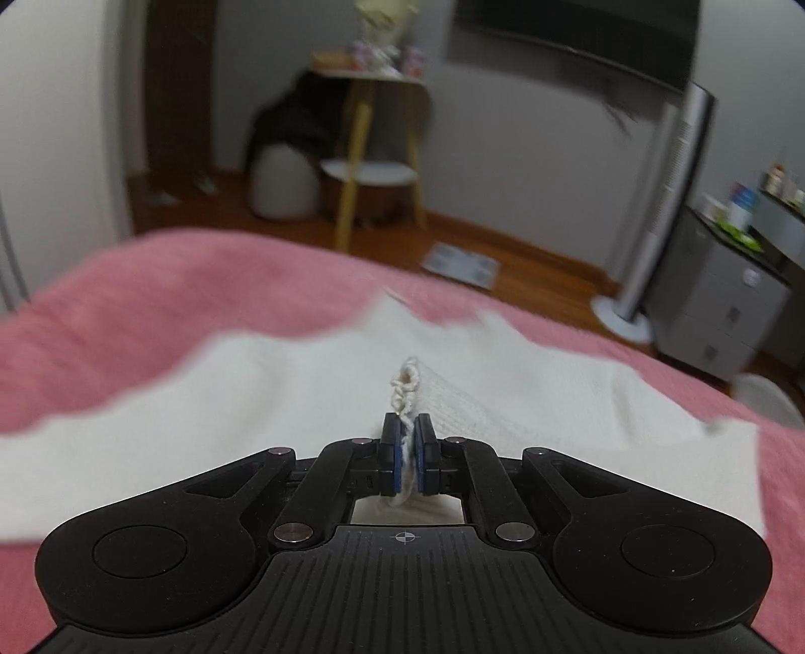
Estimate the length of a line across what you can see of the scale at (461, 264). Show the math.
Real size ≈ 29.7 cm
Edge pixels: (425, 254), (496, 276)
Size in pixels = √((496 - 425)² + (276 - 254)²) = 74 px
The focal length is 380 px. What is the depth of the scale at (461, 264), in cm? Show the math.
Distance = focal length × real size / size in pixels = 380 × 29.7 / 74 = 152.5 cm
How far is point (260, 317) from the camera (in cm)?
31.4
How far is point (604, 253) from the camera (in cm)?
148.1
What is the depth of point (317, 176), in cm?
153.1
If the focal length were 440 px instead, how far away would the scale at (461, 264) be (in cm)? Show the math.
Distance = focal length × real size / size in pixels = 440 × 29.7 / 74 = 176.6 cm
